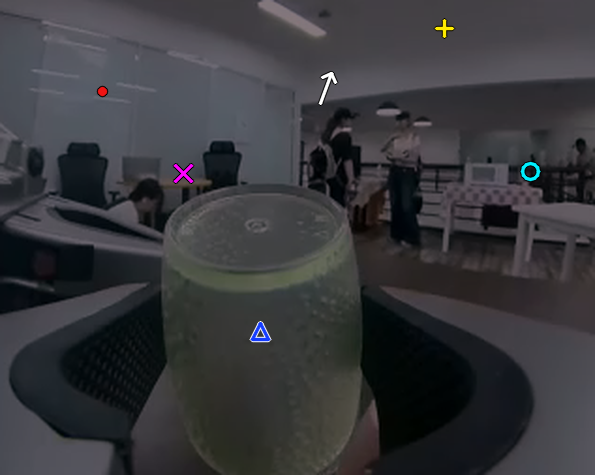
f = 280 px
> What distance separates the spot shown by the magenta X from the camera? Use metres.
3.5 metres
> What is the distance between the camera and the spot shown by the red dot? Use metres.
2.4 metres
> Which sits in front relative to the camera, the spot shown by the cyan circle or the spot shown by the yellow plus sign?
The spot shown by the yellow plus sign
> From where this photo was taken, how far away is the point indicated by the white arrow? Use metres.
4.4 metres
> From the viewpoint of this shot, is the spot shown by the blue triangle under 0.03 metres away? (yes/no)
No
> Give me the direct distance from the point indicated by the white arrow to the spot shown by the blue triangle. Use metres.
5.2 metres
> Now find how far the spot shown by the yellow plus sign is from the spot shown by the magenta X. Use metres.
4.3 metres
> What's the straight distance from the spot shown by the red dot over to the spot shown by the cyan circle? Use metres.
7.0 metres
